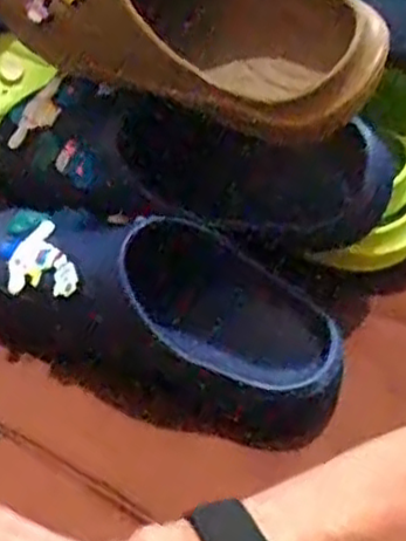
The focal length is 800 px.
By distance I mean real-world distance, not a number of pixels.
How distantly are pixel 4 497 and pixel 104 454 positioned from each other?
7.3 cm

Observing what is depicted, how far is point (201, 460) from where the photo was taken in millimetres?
496

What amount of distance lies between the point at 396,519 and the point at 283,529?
4.3 centimetres

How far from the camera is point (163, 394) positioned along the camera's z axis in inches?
19.75

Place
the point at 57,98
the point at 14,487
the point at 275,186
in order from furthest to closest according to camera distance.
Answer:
1. the point at 57,98
2. the point at 275,186
3. the point at 14,487

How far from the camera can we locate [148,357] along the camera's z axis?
19.28 inches

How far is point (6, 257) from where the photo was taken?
1.685ft

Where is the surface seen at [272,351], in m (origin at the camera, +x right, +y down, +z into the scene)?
(0.042, 0.050, 0.501)

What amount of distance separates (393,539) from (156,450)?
0.707 ft

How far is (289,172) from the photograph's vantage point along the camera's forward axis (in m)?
0.51

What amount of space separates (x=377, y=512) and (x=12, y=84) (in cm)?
47.2

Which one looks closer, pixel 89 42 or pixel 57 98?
pixel 89 42

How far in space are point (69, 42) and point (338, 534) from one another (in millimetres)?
347

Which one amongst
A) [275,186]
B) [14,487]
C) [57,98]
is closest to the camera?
[14,487]

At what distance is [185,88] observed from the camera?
18.53 inches

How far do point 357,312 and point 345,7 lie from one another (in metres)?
0.21

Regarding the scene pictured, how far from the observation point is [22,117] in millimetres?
603

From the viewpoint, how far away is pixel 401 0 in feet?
1.98

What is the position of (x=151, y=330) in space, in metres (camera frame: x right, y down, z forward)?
(-0.031, 0.036, 0.477)

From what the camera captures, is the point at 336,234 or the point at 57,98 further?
the point at 57,98

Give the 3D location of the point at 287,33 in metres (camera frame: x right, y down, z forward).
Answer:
(0.049, -0.140, 0.476)

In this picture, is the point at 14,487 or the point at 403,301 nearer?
the point at 14,487

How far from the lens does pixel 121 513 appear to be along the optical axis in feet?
1.50
